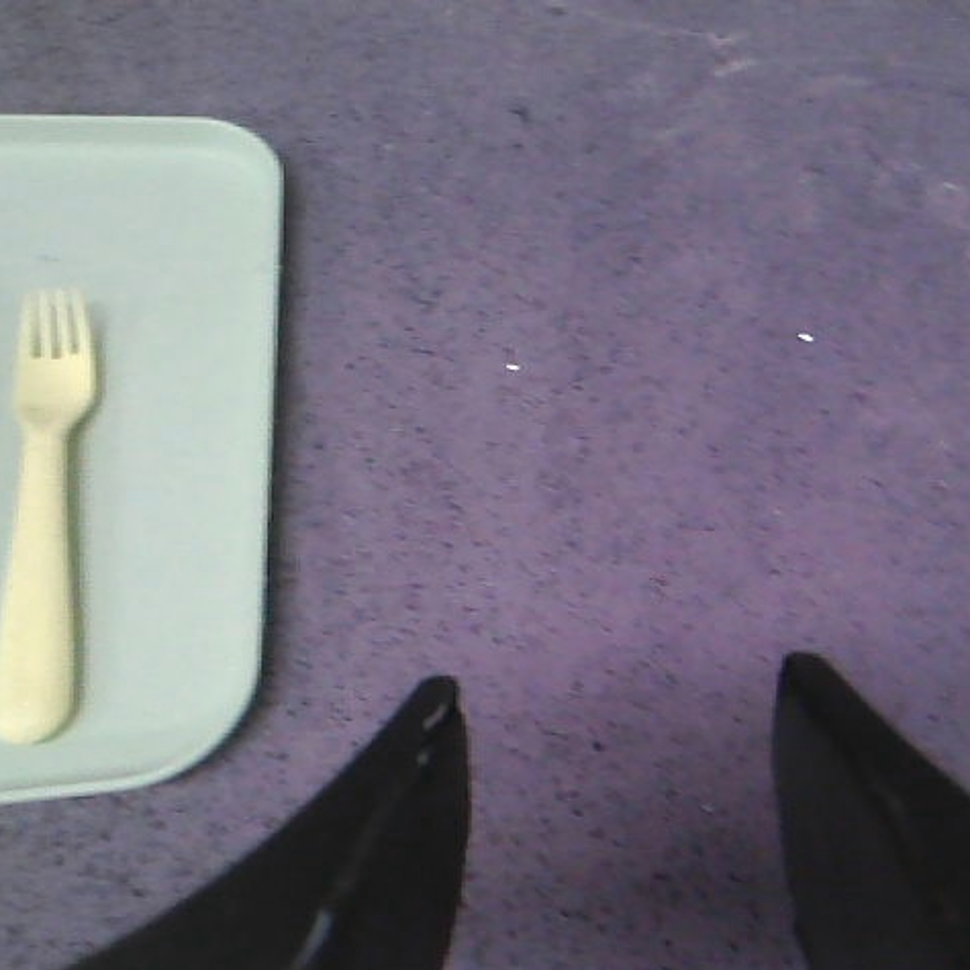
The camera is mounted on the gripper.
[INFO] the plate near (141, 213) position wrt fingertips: left: 0.19 metres, then up: 0.03 metres, then forward: 0.30 metres
